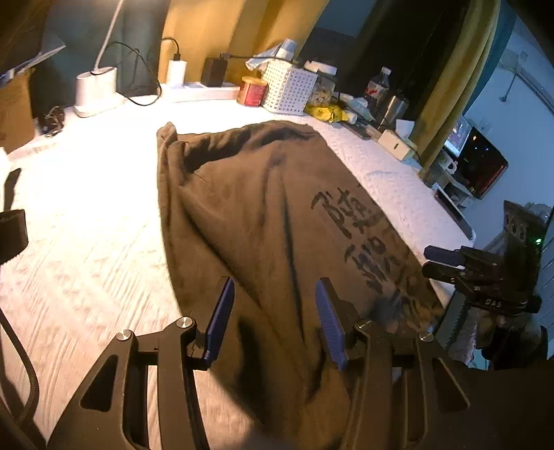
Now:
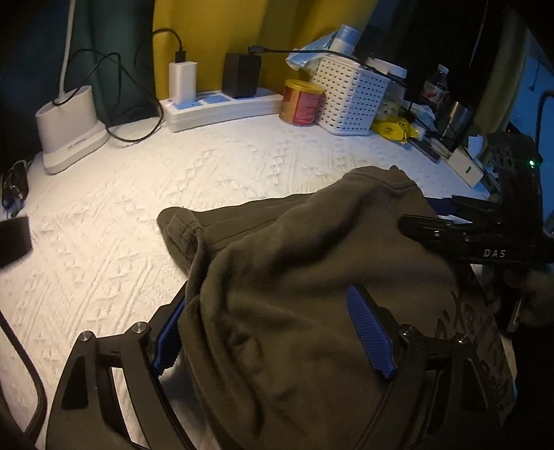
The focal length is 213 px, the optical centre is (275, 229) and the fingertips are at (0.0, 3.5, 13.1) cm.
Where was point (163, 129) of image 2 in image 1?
[159, 101]
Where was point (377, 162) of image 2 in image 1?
[294, 122]
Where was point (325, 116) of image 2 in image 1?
[268, 101]
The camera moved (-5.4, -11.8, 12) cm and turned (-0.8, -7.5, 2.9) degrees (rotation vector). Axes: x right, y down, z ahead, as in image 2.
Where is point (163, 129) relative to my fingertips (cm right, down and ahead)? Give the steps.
Match in image 1: (159, 101)
Lens distortion: too large to triangulate
Depth ≈ 22.2 cm
Right of the camera ≈ -14.2 cm
Down from the camera ≈ -12.6 cm
Offset = (right, down, depth) − fingertips = (-14.2, -12.6, 22.2) − (0.0, 3.5, 13.1) = (-14.2, -16.1, 9.1) cm
Between the fingers? no
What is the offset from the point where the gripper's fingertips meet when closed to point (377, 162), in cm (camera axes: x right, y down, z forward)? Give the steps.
Match in image 1: (294, 122)
Lens distortion: too large to triangulate
Depth ≈ 26.7 cm
Right of the camera ≈ 14.6 cm
Down from the camera ≈ -9.5 cm
Offset = (right, down, depth) − fingertips = (14.6, -9.5, 26.7) − (0.0, 3.5, 13.1) = (14.6, -13.0, 13.6) cm
Between the fingers? no
